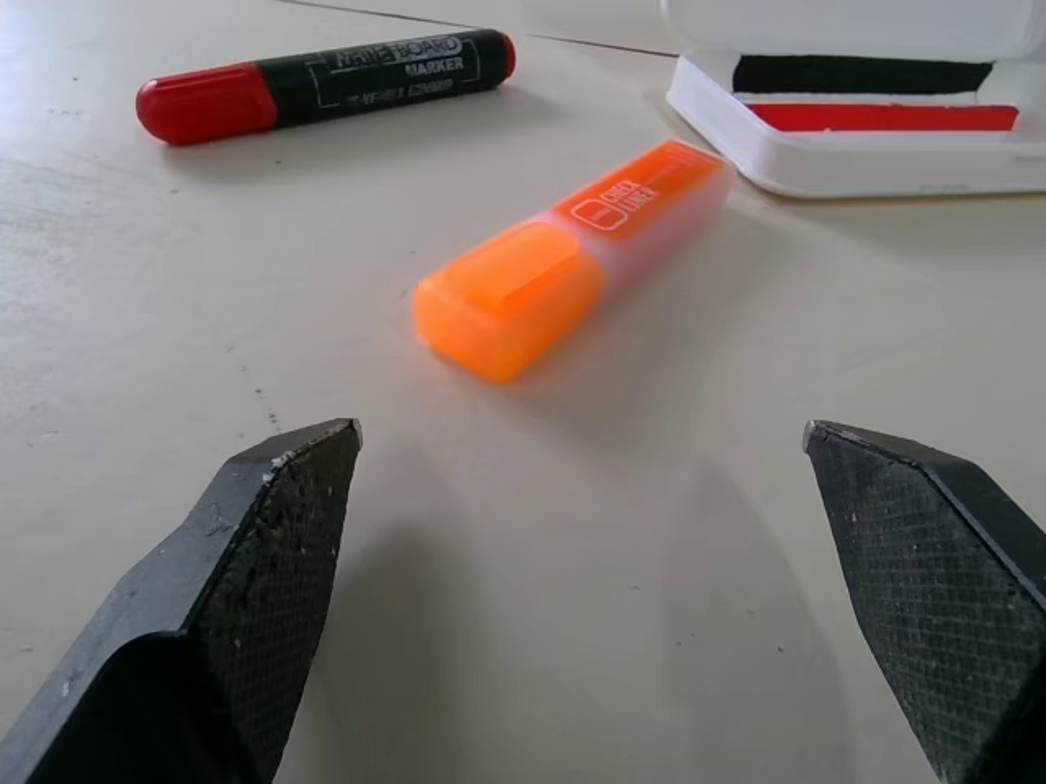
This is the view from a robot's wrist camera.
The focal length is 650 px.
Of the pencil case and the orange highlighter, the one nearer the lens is the orange highlighter.
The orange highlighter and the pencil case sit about 11.0 cm from each other.
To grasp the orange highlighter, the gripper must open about 2.5 cm.
